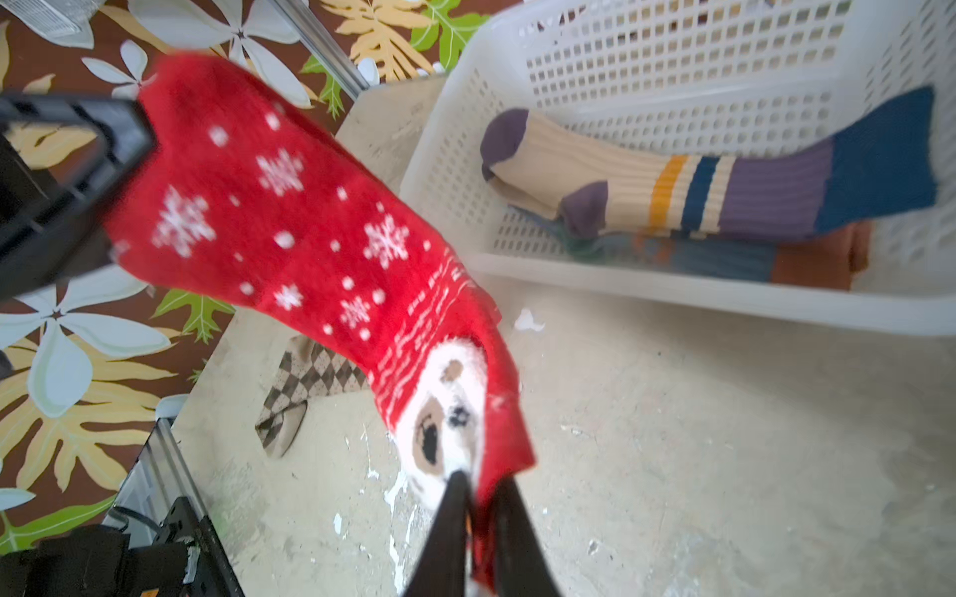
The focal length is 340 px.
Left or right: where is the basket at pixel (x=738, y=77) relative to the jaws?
Right

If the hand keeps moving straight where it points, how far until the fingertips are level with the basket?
Approximately 27.5 centimetres

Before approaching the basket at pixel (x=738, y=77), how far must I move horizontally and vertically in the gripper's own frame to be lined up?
22.3 centimetres right, 11.7 centimetres up

